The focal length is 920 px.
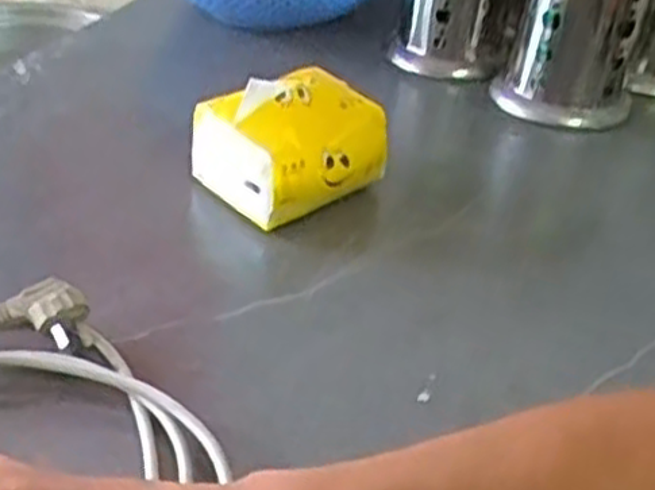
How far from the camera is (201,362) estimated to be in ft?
1.710

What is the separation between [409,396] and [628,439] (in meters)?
0.222

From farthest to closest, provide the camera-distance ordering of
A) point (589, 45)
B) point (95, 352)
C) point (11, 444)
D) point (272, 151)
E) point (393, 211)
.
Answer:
point (589, 45) → point (393, 211) → point (272, 151) → point (95, 352) → point (11, 444)

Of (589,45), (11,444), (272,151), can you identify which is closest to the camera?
(11,444)

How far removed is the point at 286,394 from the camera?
516 mm

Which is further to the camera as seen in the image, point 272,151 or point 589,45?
point 589,45

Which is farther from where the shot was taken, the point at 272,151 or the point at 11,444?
the point at 272,151

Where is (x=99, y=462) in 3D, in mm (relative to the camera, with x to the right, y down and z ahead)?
(-115, 110, 456)

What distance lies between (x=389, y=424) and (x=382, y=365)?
0.042 m

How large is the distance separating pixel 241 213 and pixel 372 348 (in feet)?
0.481

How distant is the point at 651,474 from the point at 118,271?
1.160 feet

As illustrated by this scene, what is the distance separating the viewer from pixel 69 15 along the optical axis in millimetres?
1194

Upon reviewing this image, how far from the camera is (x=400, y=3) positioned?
86.6cm

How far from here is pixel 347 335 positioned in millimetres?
556

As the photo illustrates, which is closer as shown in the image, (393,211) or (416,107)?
(393,211)

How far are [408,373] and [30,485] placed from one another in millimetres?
324

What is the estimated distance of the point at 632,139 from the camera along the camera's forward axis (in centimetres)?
82.0

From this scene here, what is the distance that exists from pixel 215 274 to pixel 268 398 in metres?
0.121

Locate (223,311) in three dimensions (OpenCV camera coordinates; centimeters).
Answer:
(-6.4, 4.1, 56.5)

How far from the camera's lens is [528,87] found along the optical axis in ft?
2.624

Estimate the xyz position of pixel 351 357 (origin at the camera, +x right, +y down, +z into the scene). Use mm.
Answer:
(14, 66, 546)

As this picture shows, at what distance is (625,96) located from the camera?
0.855 metres

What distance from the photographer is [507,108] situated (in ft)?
2.695
